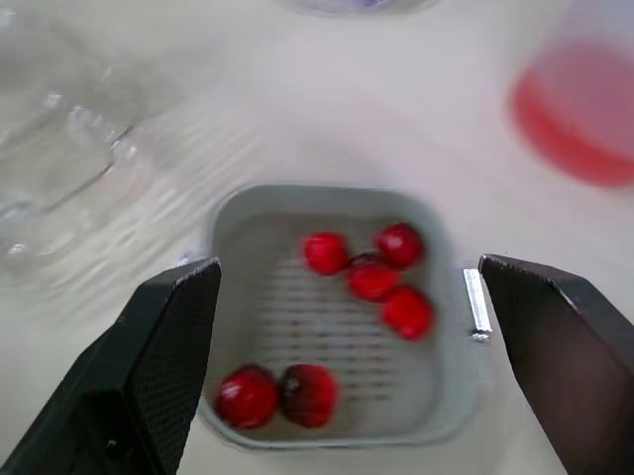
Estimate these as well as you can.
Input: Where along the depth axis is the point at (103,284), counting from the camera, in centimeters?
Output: ~26.8cm
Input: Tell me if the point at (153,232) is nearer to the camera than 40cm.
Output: yes
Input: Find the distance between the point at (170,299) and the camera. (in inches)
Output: ~2.7in
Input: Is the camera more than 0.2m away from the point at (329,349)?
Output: yes
